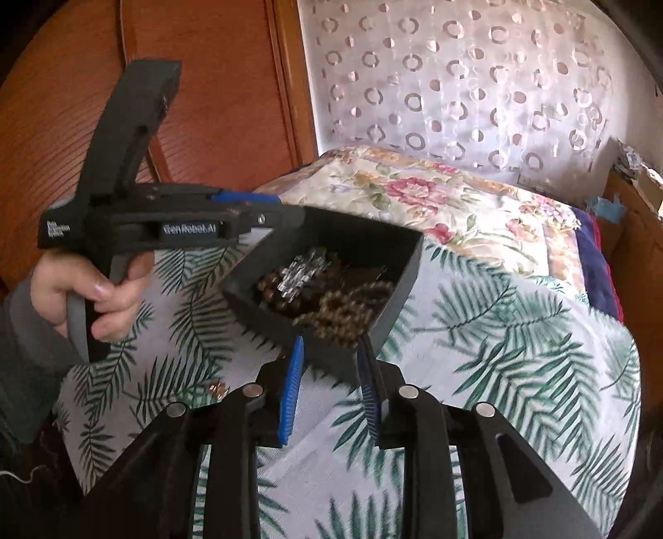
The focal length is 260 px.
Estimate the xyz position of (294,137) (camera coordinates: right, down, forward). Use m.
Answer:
(-0.188, -0.744, 1.179)

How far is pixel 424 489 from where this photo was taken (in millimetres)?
40

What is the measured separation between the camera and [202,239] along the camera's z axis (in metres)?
0.111

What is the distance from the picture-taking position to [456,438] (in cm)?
6.4

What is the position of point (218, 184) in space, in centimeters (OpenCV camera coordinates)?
(-46.1, -39.3, 93.5)

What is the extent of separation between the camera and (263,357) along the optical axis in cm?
20.3

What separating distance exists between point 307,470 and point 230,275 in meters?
0.159

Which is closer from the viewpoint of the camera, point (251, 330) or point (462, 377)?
point (462, 377)

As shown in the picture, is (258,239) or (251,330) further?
(258,239)

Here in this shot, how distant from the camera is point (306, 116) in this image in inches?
73.22

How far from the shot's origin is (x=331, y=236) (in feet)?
0.840

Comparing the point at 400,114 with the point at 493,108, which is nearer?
the point at 493,108

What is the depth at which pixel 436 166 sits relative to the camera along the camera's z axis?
3.627 ft

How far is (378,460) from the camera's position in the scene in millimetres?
135

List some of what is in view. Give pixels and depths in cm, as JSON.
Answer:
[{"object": "black open-topped box", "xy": [397, 285], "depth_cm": 16.6}]

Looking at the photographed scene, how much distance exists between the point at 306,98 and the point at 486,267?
2.198 meters

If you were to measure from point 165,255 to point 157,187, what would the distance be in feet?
0.769

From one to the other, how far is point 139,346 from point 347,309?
234 millimetres
